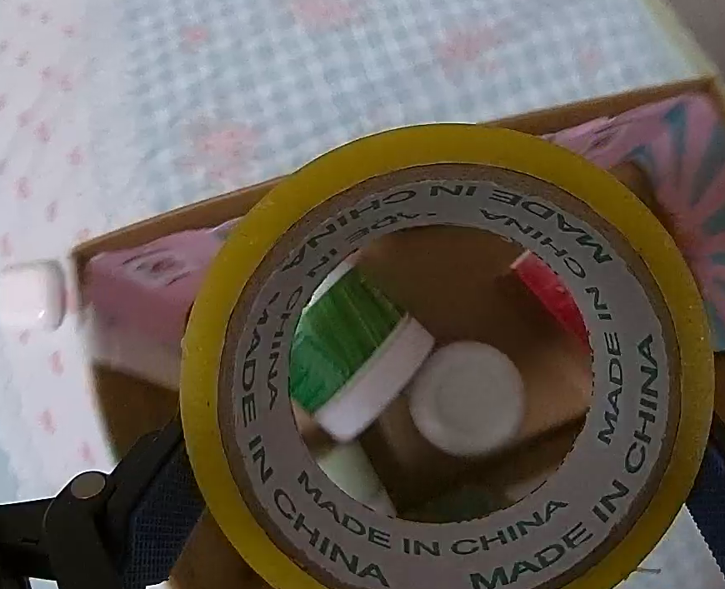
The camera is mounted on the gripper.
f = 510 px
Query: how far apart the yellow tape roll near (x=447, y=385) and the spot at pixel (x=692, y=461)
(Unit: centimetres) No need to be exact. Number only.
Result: 17
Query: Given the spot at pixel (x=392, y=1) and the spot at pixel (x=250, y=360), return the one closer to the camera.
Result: spot at pixel (x=250, y=360)
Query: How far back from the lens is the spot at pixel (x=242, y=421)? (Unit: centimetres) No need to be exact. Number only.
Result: 9
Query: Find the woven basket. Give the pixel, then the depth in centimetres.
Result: Not in this picture
